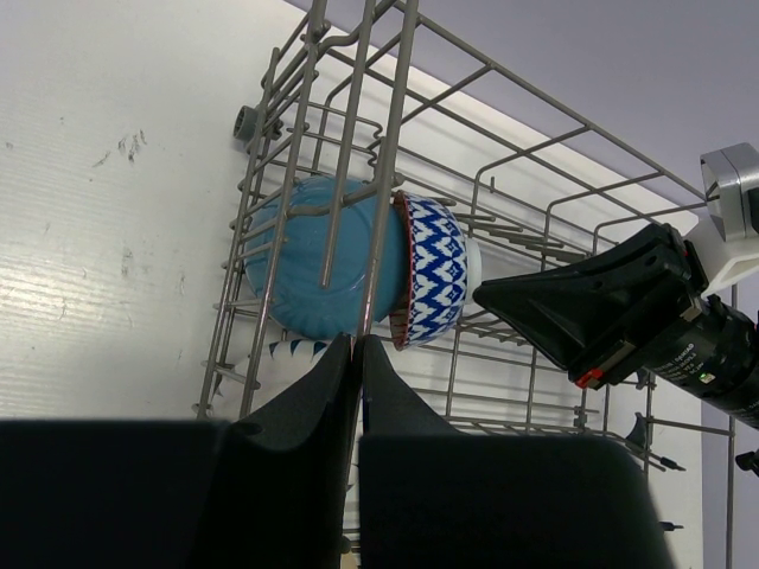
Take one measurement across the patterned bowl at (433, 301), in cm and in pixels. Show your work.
Physical span ≈ 9.6 cm
Edge pixels: (427, 341), (431, 199)
Apparent span = sqrt((431 - 427)^2 + (341 - 199)^2) = 142 px
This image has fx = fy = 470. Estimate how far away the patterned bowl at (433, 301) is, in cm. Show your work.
Distance from the camera = focal length * physical span / apparent span = 470 * 9.6 / 142 = 31.8 cm
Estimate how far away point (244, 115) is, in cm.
35.0
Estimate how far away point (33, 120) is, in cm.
30.9
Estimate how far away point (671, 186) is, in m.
0.701
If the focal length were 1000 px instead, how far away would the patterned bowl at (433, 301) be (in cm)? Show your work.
Distance from the camera = focal length * physical span / apparent span = 1000 * 9.6 / 142 = 67.6 cm
